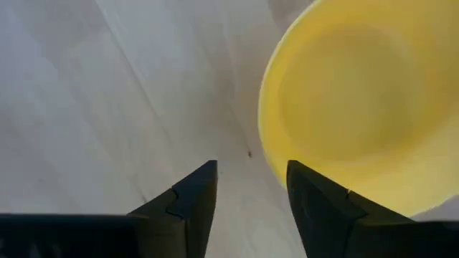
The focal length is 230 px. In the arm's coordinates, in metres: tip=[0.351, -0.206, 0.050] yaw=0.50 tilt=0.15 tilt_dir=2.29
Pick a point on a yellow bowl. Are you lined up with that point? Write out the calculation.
Yellow bowl: at (359, 110)
Spot straight below the gripper: (249, 145)
Gap right in the picture ≈ 0.065 m
Gap up in the picture ≈ 0.025 m
Picture right, in the arm's axes = (cos(yaw), sin(yaw)) = (cos(0.50), sin(0.50)) = (0.878, 0.479)
Picture up, in the arm's axes = (-sin(yaw), cos(yaw)) = (-0.479, 0.878)
Move = gap right × picture right + gap up × picture up = 0.065 × (0.878, 0.479) + 0.025 × (-0.479, 0.878) = (0.045, 0.053) m
Target = tip + move = (0.351, -0.206) + (0.045, 0.053) = (0.396, -0.153) m
Distance to move = √(0.045² + 0.053²) = 0.070 m
Lined up (within 0.02 m)? 0.070 ≥ 0.02, so no
